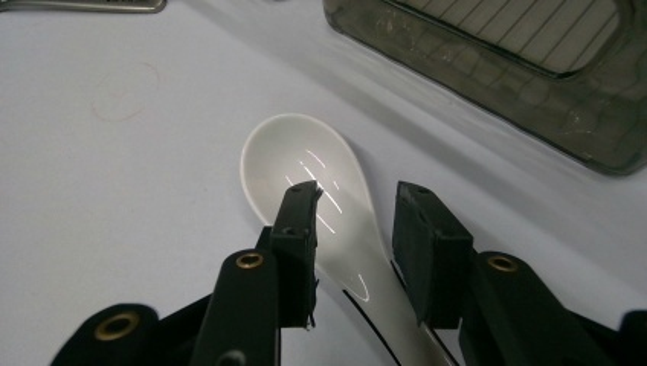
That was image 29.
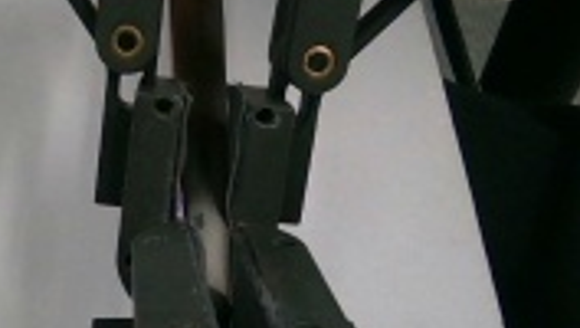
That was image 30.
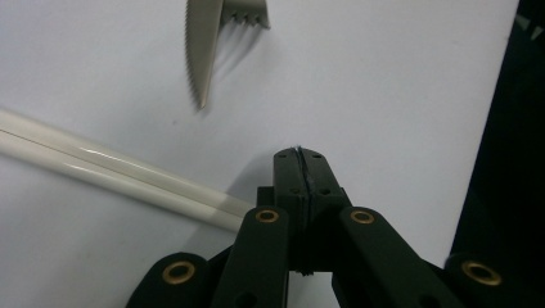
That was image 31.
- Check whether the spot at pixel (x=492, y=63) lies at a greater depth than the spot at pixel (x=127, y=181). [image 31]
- Yes.
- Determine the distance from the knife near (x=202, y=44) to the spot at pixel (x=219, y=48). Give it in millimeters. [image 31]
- The spot at pixel (x=219, y=48) lies at a distance from the knife near (x=202, y=44) of about 8 millimeters.
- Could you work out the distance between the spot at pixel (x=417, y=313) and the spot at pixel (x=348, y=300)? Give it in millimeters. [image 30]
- Going straight from the spot at pixel (x=417, y=313) to the spot at pixel (x=348, y=300) covers 18 millimeters.
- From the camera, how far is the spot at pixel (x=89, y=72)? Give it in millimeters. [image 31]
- The spot at pixel (x=89, y=72) sits 118 millimeters from the camera.
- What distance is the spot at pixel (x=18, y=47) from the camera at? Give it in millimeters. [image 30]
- The spot at pixel (x=18, y=47) sits 207 millimeters from the camera.
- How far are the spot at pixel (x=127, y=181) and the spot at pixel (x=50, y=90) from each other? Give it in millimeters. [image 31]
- Taking depth into account, the spot at pixel (x=127, y=181) and the spot at pixel (x=50, y=90) are 52 millimeters apart.
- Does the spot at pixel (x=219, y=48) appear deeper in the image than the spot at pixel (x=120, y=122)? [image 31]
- Yes.
